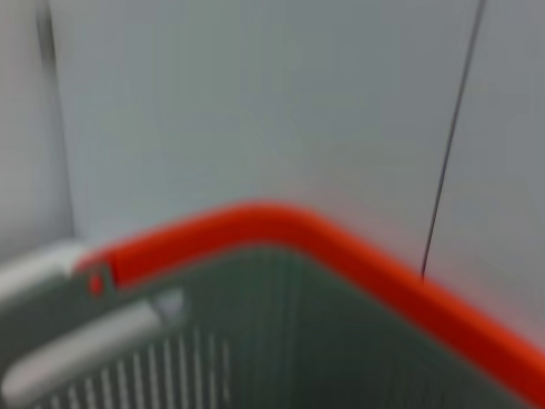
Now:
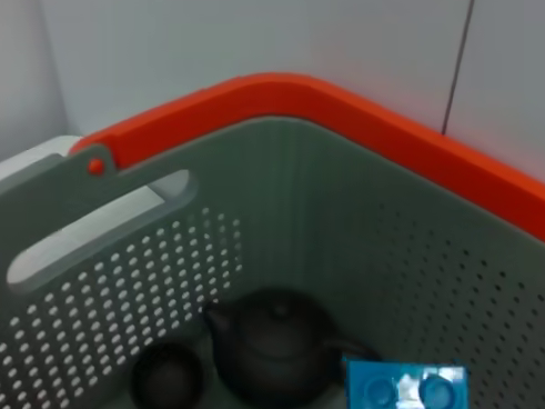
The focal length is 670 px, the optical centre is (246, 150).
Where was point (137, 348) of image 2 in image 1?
out of view
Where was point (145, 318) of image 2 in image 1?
out of view
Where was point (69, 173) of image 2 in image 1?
[70, 290]
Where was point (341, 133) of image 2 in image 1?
[329, 265]
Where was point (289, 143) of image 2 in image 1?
[280, 271]
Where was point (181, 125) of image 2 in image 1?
[179, 248]
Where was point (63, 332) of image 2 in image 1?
out of view
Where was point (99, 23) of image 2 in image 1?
[113, 145]
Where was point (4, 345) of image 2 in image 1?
out of view
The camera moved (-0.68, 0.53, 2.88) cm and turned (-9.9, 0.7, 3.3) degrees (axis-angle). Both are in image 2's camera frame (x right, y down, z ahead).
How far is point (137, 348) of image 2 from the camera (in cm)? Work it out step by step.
In image 1: out of view, so can't triangulate
Estimated depth ≈ 43.0 cm
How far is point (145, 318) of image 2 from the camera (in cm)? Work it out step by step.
In image 1: out of view, so can't triangulate
Estimated depth ≈ 42.5 cm
